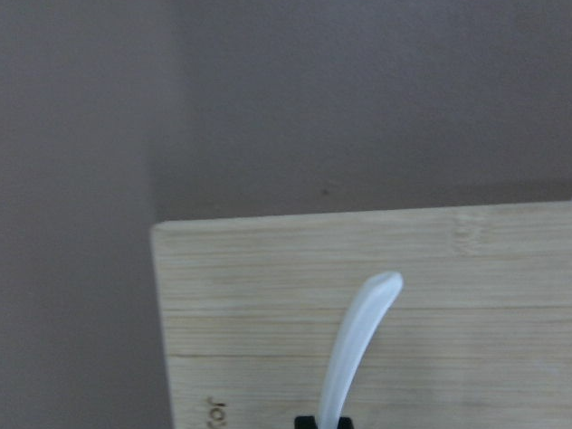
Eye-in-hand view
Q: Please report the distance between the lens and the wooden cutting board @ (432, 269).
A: 0.179 meters.
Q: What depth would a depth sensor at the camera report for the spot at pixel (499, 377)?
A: 0.180 meters.
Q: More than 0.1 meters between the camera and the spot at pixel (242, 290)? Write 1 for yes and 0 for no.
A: 1
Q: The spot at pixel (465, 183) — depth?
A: 0.189 meters.
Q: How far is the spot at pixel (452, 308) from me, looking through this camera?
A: 0.180 meters.
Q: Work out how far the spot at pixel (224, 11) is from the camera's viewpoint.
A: 0.196 meters.
